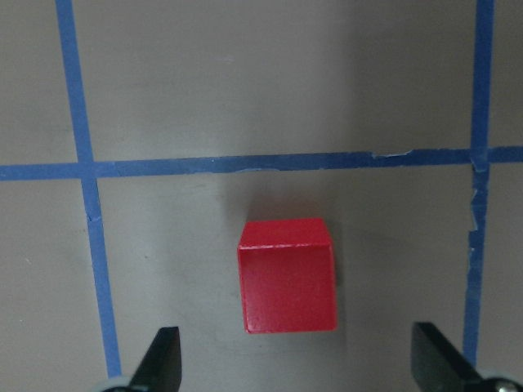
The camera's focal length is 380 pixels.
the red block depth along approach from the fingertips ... 3.0 centimeters.
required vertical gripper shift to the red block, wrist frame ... Up 2.4 centimeters.
